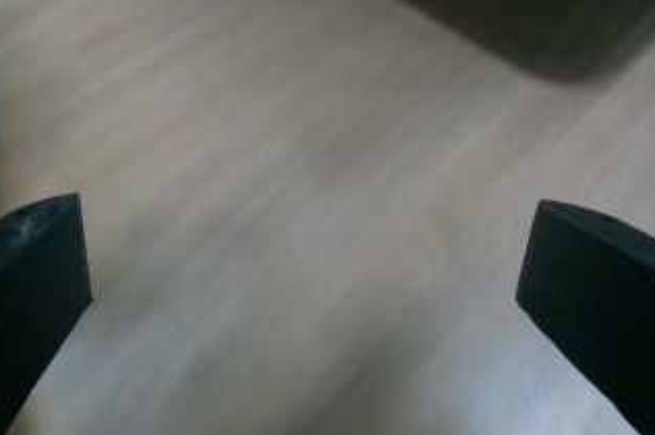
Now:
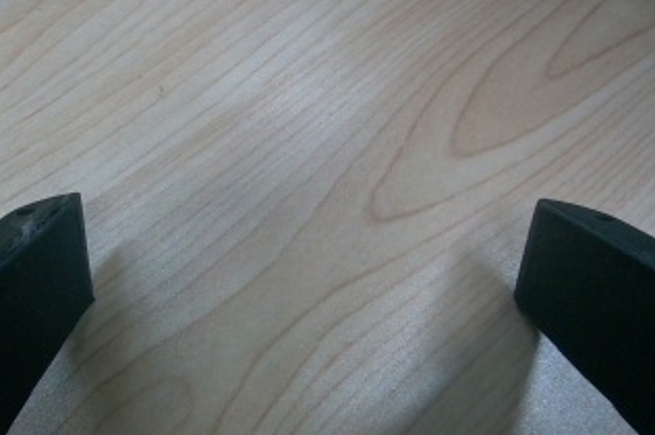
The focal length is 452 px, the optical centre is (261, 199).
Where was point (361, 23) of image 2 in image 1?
[458, 346]
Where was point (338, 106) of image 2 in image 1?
out of view
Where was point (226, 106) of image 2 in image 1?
out of view
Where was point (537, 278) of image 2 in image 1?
on the gripper
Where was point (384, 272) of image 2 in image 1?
out of view
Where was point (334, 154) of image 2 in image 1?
out of view
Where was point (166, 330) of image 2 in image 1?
out of view
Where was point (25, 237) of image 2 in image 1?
on the gripper
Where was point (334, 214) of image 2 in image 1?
out of view
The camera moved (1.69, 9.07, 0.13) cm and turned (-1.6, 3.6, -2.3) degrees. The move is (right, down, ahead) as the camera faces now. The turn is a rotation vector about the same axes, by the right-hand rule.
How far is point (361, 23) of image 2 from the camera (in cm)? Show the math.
Match in image 1: (458, 346)
Lens distortion: small
Corrected for the turn = (458, 346) rotated by (1.6, -3.6, 2.3) degrees = (418, 336)
Parallax in y = 336 − 23 = 313 px
Pixels from centre = 336 − 199 = 137 px
Depth = (focal length × move down − pixels from centre × move ahead) / parallax = (452 × 9.07 − 137 × 0.13) / 313 = (4099.64 − 17.81) / 313 = 4081.83 / 313 = 13.0 cm
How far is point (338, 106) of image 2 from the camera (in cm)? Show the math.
Match in image 1: out of view, so can't triangulate
Depth ≈ 11.7 cm
